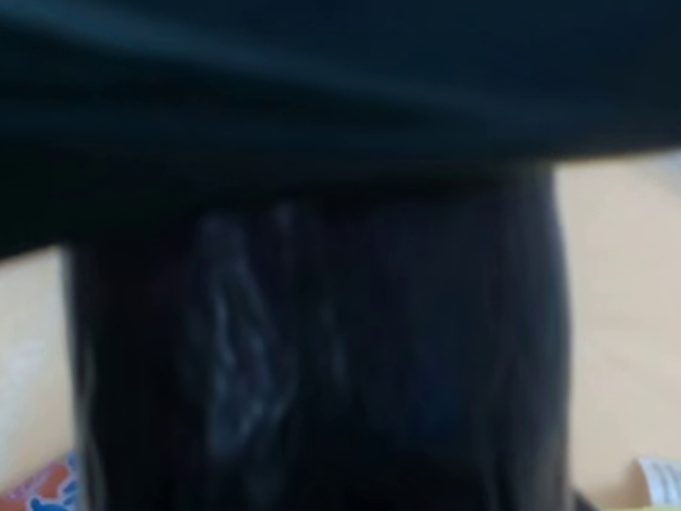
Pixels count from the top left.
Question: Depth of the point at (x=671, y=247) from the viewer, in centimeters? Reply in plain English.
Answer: From the lens, the point at (x=671, y=247) is about 47 cm away.

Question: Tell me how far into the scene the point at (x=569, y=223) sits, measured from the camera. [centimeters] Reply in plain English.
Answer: In camera coordinates, the point at (x=569, y=223) has a depth of 48 cm.

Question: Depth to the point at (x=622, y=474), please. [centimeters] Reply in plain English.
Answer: Seen from the camera, the point at (x=622, y=474) lies at a depth of 40 cm.

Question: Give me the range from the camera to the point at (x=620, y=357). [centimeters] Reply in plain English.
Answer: In camera coordinates, the point at (x=620, y=357) has a depth of 44 cm.

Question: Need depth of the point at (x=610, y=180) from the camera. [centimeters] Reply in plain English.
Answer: The distance from the camera to the point at (x=610, y=180) is 50 cm.

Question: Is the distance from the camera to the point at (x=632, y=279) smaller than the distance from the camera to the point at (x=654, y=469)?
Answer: Nope

